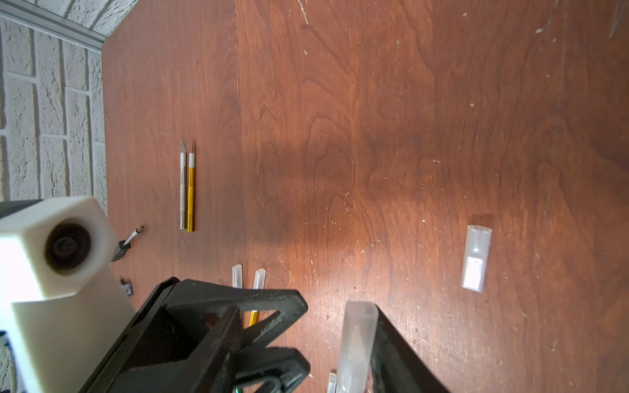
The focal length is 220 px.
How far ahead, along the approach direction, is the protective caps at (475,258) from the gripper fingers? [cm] 4.9
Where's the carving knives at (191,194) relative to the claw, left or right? left
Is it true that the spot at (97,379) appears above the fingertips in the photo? no
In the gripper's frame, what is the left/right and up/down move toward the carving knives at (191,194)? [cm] 17.3 left, 6.3 down
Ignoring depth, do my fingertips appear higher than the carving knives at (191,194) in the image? no
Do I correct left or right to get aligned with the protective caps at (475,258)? right
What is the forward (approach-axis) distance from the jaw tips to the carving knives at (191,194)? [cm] 23.4
